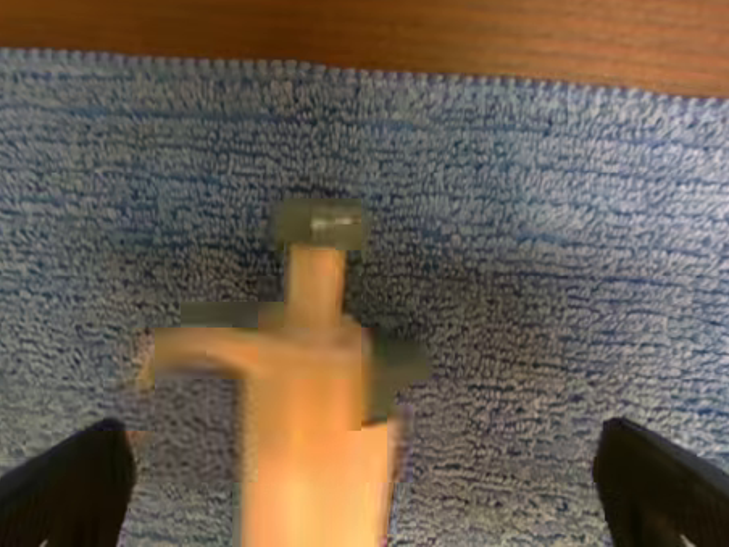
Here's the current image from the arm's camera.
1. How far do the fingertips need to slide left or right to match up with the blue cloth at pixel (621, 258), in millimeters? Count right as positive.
56
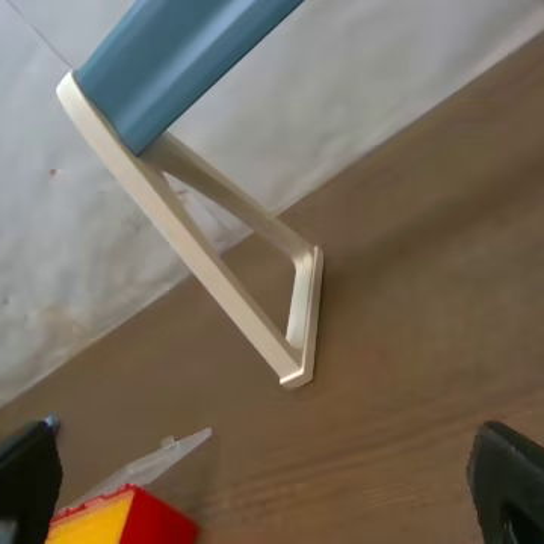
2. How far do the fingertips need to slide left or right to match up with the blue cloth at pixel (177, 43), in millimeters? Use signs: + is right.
-59
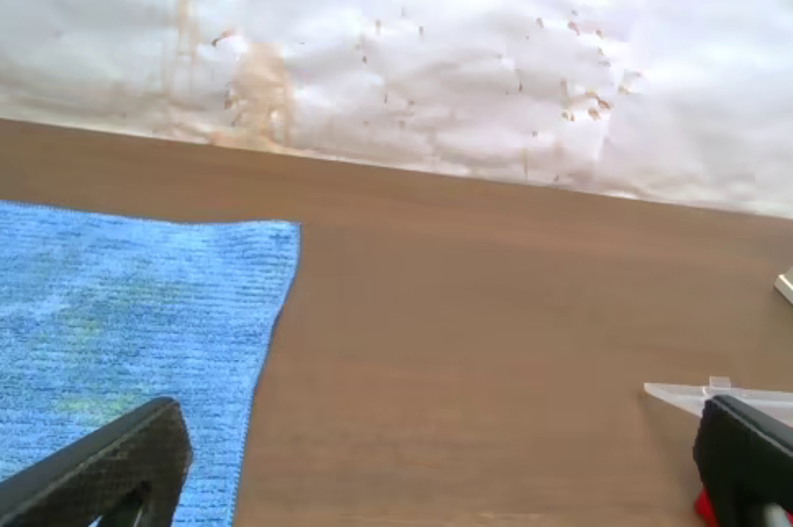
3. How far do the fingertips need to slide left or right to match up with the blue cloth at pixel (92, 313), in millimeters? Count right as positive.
-230
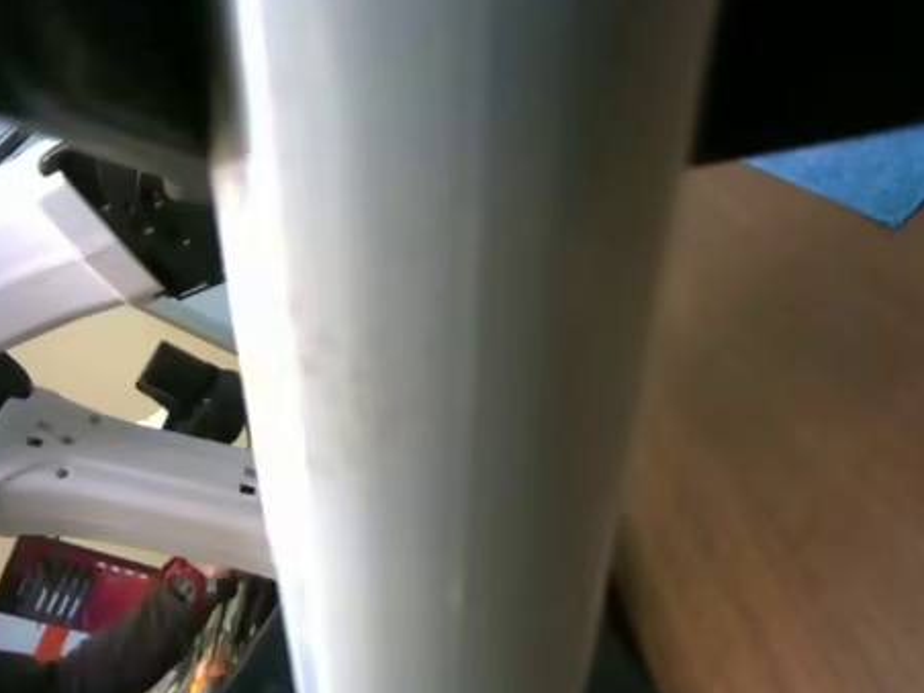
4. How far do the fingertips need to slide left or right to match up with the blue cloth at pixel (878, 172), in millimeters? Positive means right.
245
